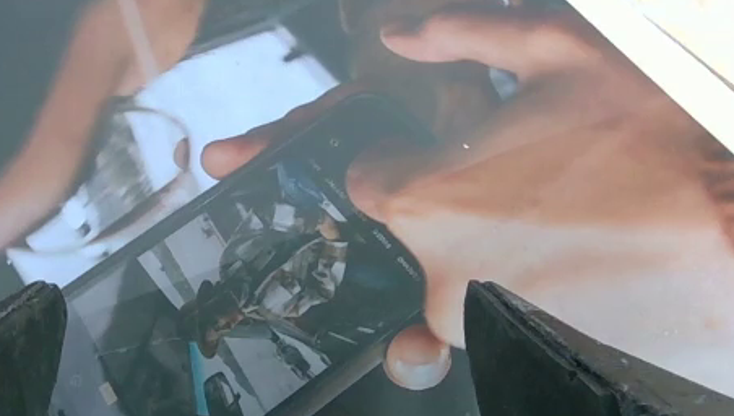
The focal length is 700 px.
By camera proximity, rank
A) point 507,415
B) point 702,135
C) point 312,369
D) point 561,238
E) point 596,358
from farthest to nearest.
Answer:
point 702,135
point 561,238
point 312,369
point 507,415
point 596,358

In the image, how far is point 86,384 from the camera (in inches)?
7.04

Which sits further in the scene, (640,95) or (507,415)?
(640,95)

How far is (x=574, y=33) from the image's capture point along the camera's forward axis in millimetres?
247

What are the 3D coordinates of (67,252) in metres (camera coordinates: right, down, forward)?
(-0.088, 0.013, 0.195)

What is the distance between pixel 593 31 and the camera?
24.8cm

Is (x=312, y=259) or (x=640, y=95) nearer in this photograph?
(x=312, y=259)

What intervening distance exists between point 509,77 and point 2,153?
0.540ft

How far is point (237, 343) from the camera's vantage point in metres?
0.188

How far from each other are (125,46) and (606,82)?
0.522 ft

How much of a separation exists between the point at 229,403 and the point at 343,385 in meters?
0.030

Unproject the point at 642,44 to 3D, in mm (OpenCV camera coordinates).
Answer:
(90, -54, 247)

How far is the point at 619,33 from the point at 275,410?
0.554ft

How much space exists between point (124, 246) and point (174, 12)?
90 mm

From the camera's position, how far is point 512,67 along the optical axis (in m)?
0.238

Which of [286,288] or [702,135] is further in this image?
[702,135]

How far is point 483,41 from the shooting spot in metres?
0.243

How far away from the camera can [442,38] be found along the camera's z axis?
0.242 m

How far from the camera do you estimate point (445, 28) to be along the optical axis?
0.803 ft

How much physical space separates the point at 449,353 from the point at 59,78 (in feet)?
0.500

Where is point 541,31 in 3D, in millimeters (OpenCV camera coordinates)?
(57, -59, 247)

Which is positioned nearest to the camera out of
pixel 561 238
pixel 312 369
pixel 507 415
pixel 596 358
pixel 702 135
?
pixel 596 358

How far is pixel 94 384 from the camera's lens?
179 millimetres
